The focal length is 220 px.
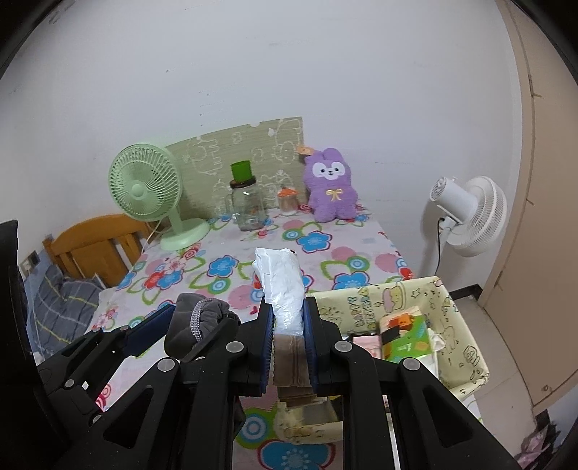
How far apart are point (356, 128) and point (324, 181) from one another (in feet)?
0.73

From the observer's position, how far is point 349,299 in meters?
0.25

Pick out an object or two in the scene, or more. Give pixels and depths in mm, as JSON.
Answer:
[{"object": "white floor fan", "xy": [465, 213], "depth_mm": 533}, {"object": "white plastic-wrapped packet", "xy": [284, 278], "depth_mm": 123}, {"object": "yellow patterned fabric box", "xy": [446, 307], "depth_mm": 202}]

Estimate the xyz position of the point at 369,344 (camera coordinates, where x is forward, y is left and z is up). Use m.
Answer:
(0.237, -0.098, -0.115)

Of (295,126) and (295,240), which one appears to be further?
(295,126)

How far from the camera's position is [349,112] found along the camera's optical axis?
1.854 ft

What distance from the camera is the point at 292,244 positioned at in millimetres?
529

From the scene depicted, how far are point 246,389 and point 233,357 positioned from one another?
0.01 meters

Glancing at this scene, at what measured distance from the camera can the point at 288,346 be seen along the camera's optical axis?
0.344 ft

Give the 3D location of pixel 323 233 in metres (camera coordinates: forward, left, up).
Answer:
(0.548, -0.091, 0.035)

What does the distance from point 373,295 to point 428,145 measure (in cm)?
67.5

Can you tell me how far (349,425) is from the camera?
0.147 feet

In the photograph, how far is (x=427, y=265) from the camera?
884 millimetres

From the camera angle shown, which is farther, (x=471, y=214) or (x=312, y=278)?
(x=471, y=214)

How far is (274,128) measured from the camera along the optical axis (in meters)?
0.59

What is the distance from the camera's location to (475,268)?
923mm

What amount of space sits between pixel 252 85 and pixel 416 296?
655 mm

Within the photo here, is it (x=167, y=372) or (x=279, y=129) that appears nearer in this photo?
(x=167, y=372)
